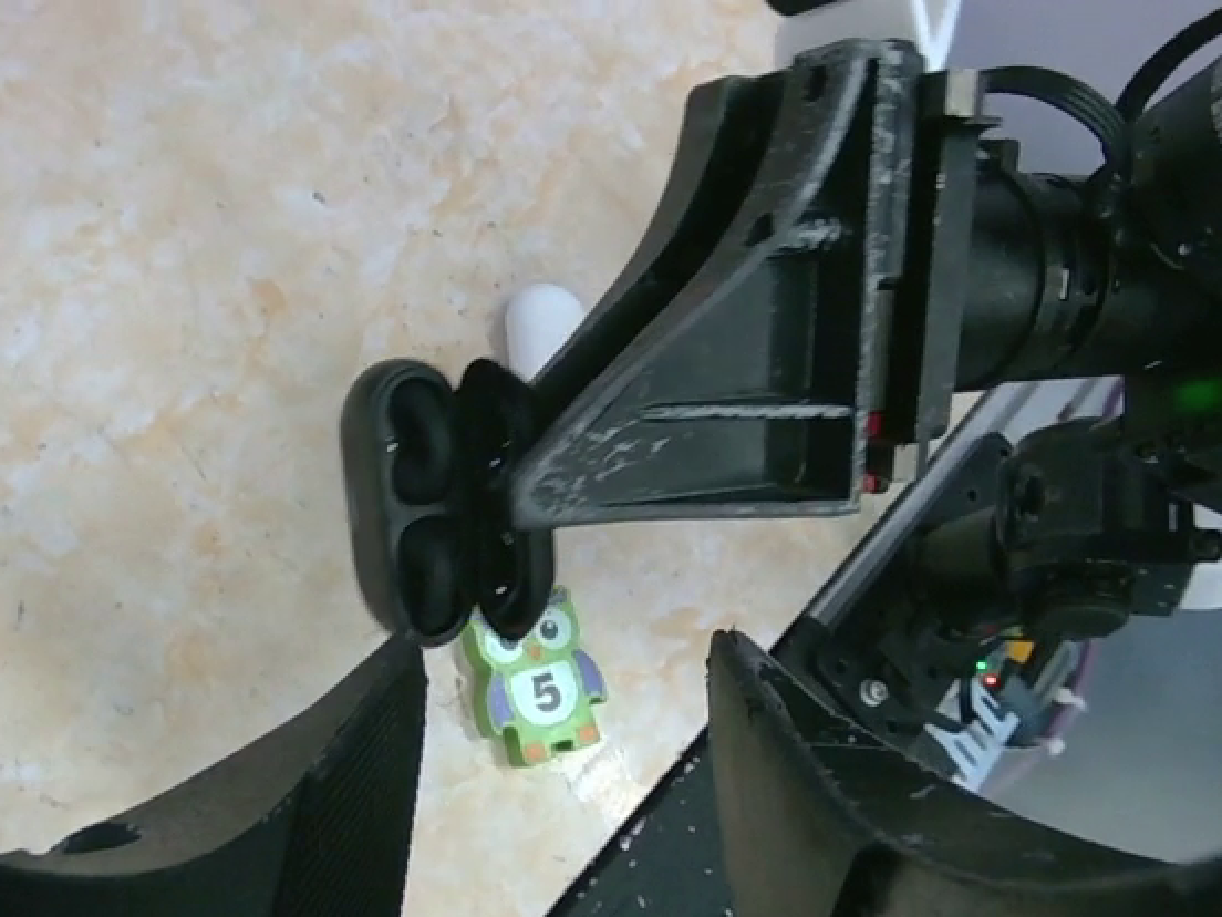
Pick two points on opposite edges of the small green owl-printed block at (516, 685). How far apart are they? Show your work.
True size ≈ 5.3 cm
Endpoints: (475, 700), (591, 661)
Size in pixels = √((591 − 475)² + (700 − 661)²) = 122 px
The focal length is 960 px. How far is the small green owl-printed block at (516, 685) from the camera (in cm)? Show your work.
Distance from the camera = focal length × true size / size in pixels = 960 × 5.3 / 122 = 41.7 cm
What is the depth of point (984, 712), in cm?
51.1
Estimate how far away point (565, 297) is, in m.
0.45
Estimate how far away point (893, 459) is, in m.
0.22
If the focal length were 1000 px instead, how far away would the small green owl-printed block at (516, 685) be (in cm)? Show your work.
Distance from the camera = focal length × true size / size in pixels = 1000 × 5.3 / 122 = 43.4 cm
